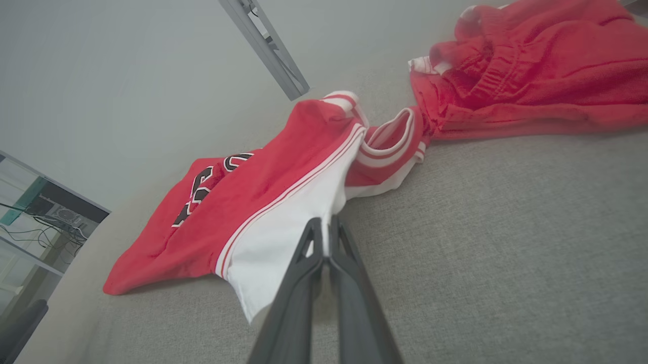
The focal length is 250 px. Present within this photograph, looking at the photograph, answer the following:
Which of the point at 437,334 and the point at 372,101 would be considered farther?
the point at 372,101

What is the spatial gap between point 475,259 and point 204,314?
22.8 cm

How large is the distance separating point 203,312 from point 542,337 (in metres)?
0.25

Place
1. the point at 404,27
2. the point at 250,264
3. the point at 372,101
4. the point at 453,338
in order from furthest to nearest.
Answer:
the point at 404,27
the point at 372,101
the point at 250,264
the point at 453,338

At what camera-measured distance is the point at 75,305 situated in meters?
0.42

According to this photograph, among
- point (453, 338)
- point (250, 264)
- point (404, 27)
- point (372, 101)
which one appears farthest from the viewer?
point (404, 27)

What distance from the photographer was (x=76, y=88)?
644mm

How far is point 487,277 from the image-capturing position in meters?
0.13

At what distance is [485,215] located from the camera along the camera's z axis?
150 millimetres

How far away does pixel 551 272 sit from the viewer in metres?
0.12

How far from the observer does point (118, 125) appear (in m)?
0.73

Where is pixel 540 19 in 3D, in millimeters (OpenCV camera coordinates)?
(174, -130, 189)

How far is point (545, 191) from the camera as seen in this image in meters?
0.14

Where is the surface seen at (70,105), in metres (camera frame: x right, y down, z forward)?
(-0.714, -0.215, 0.675)

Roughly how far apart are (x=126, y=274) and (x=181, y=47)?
1.808 ft

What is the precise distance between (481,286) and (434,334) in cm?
3.6

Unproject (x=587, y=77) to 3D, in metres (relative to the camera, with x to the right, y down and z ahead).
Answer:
(0.164, -0.065, 0.145)

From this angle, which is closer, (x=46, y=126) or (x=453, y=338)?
(x=453, y=338)

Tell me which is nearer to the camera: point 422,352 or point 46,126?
point 422,352

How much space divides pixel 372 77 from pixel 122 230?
21.37 inches

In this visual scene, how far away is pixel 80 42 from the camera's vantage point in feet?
1.87

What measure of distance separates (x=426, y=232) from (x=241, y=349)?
0.16 metres

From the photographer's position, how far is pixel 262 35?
2.005 ft
